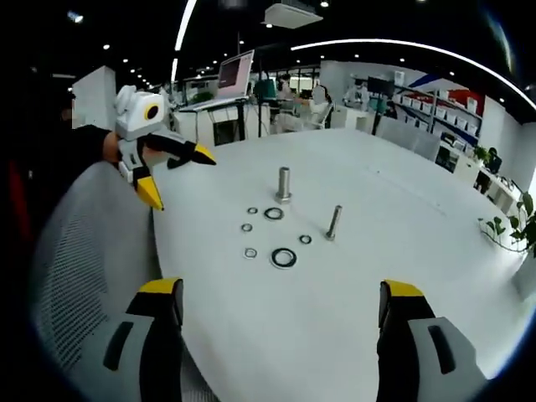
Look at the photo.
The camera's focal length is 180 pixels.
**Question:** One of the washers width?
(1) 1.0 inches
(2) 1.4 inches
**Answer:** (2)

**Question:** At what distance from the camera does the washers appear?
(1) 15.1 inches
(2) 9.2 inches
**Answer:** (2)

